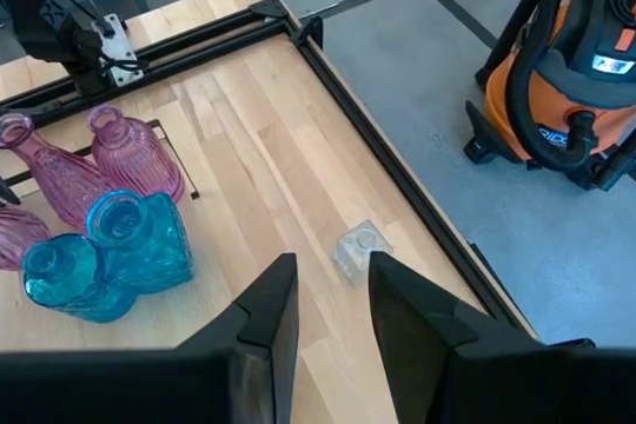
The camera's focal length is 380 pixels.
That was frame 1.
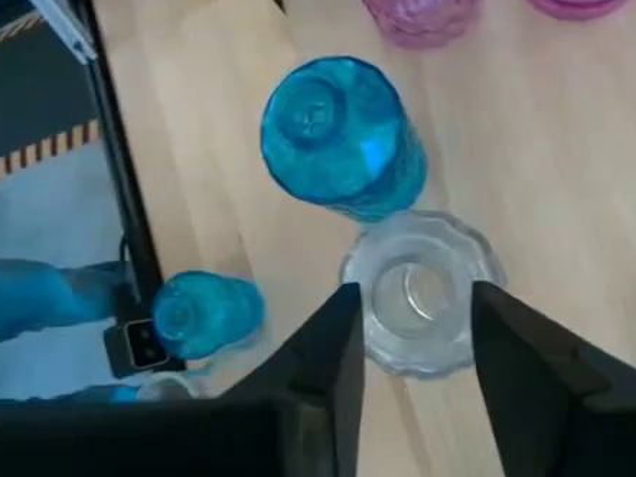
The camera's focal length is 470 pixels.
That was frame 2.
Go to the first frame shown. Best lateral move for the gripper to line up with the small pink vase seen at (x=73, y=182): left.
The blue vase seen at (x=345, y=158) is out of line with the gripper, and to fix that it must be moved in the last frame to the right.
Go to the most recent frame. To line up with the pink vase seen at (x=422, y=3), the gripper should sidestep right.
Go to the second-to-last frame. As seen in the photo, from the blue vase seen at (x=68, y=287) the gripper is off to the right.
